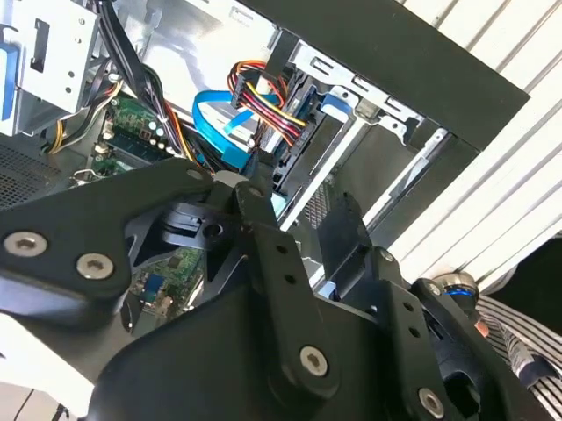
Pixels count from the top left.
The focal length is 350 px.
Operator: Less than 5 centimeters between the lens and the point at (41, 206)? Return a boolean.
Robot: False
Operator: depth of the point at (88, 15)
No need to be exact. Tell me briefly.
Robot: Depth: 18 centimeters.
Operator: How far away does the point at (169, 33) sit from the point where this was shot? No need to be exact. Tell me briefly.
Robot: I'd say 33 centimeters.
Operator: Camera-to-point at (414, 168) range? No need to be exact. Tell me briefly.
Robot: About 21 centimeters.
Operator: Compare the point at (81, 90) with the point at (299, 300): which one is closer to the camera? Tell me briefly.
Robot: Should be the point at (299, 300).
